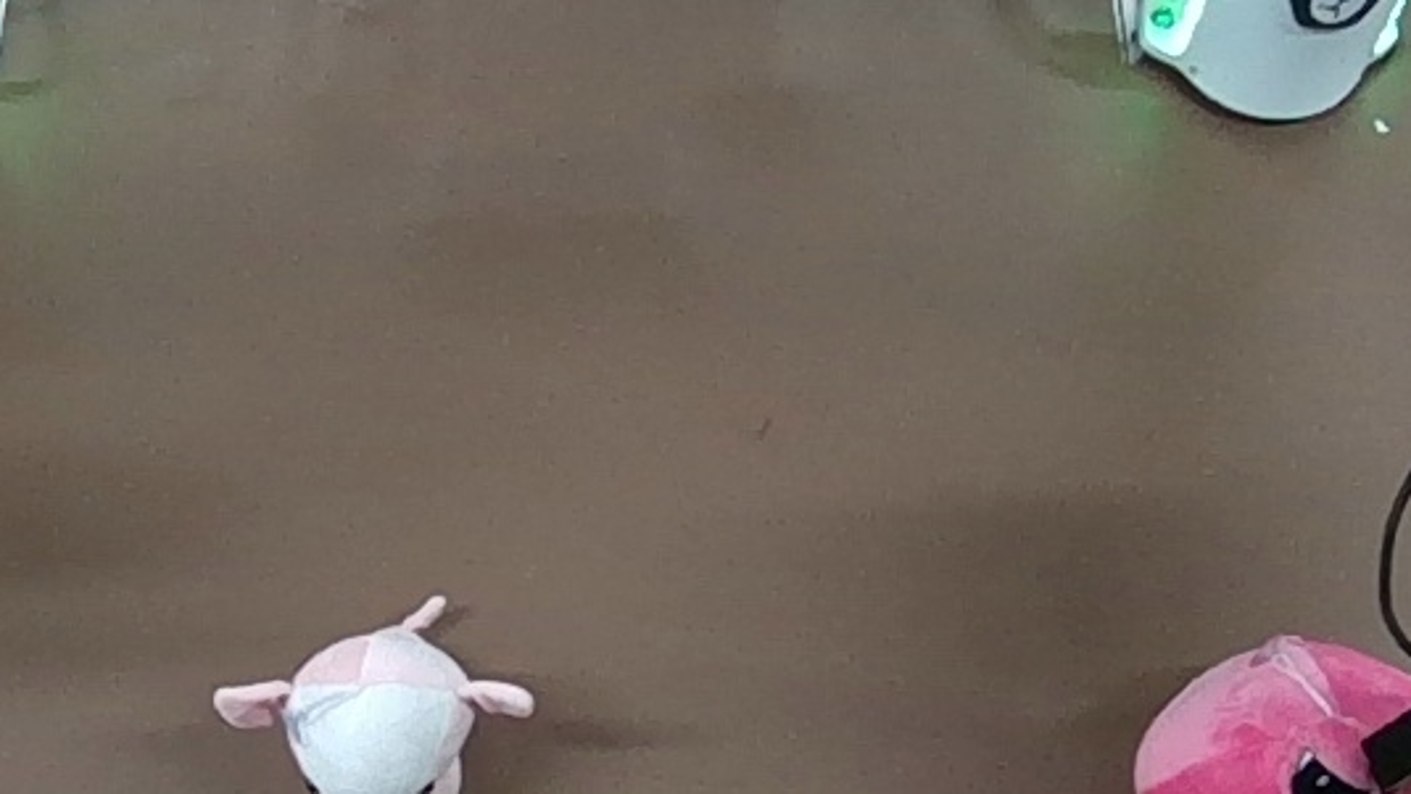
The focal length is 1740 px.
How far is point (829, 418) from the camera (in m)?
1.196
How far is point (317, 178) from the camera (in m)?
1.277
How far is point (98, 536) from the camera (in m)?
1.178
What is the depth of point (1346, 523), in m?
1.159
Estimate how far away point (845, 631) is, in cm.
114.1
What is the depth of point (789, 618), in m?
1.145
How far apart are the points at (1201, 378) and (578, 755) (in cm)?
50.9
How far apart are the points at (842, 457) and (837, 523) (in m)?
0.047
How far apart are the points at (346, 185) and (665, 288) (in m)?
0.247
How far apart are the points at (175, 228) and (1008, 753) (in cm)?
69.1
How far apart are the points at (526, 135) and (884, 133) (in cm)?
26.5
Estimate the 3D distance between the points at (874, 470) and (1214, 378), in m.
0.248
